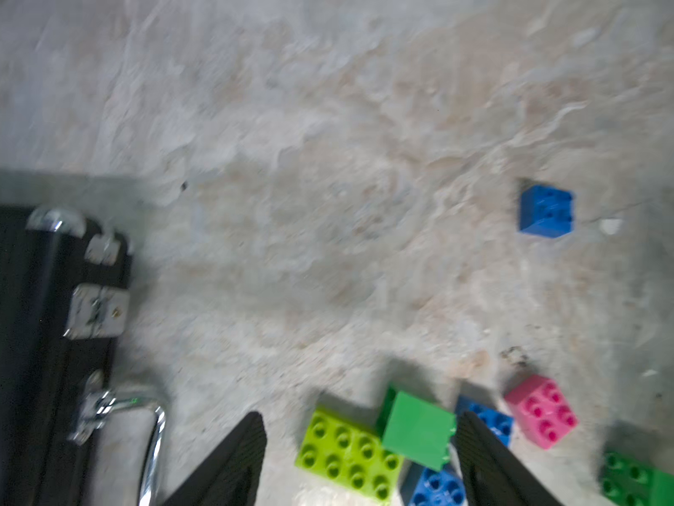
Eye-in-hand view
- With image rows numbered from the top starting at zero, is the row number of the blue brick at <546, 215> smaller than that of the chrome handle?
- yes
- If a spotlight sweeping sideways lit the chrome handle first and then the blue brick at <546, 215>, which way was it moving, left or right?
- right
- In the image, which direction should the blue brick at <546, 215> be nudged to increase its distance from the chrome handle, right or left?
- right
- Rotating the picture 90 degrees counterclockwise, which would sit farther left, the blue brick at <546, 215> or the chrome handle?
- the blue brick
